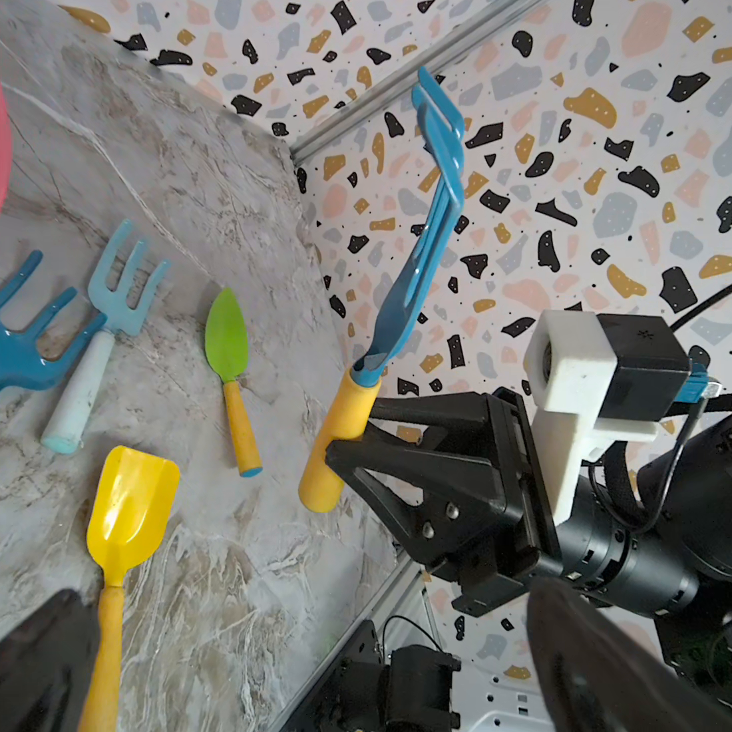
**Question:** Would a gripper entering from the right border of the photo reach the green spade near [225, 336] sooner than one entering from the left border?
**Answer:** No

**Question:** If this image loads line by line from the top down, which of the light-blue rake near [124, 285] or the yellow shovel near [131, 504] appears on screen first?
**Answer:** The light-blue rake

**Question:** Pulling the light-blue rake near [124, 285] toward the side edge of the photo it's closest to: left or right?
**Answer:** Left

